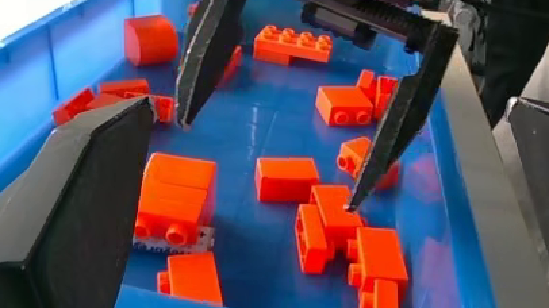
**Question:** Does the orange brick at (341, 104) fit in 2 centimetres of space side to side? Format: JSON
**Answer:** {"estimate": false}

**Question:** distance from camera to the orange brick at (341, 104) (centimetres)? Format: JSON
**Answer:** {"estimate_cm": 36.1}

